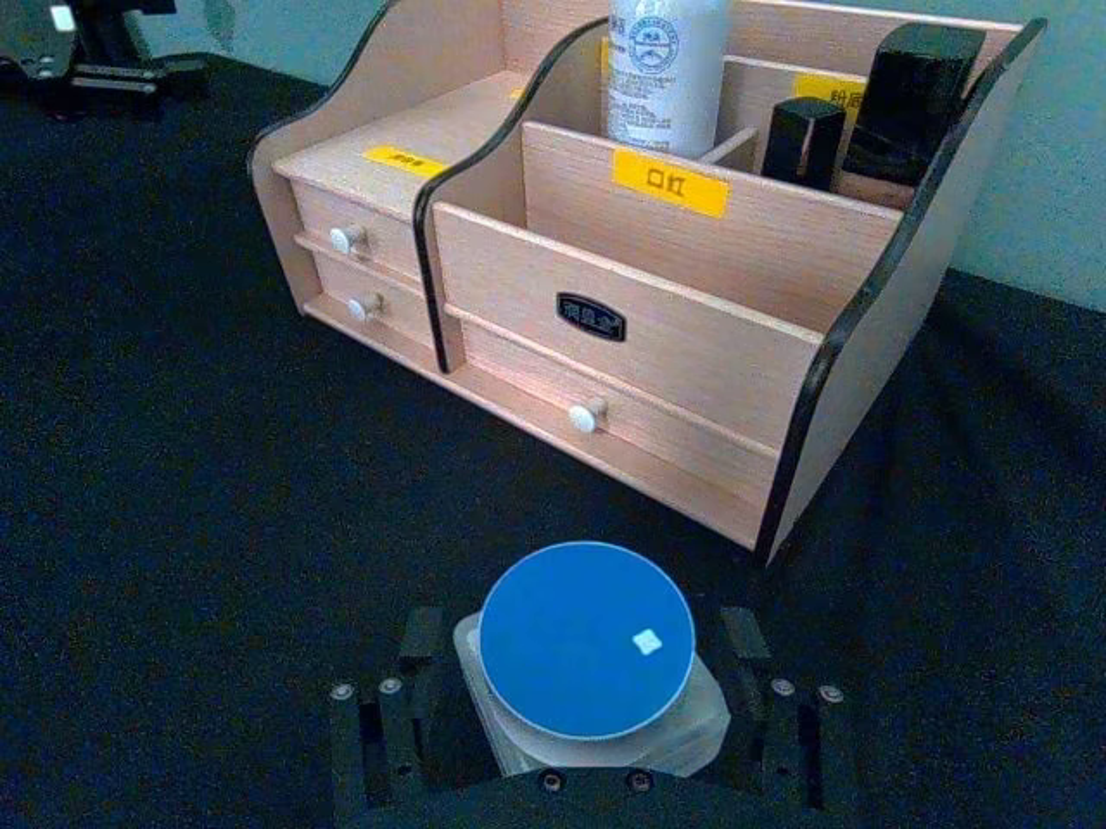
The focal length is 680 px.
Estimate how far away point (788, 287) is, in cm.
25.2
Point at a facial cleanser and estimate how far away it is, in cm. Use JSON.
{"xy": [664, 69], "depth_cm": 24.6}
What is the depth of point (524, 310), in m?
0.268
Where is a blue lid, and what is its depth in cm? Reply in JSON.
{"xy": [588, 643], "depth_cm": 16.5}
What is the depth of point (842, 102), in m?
0.259
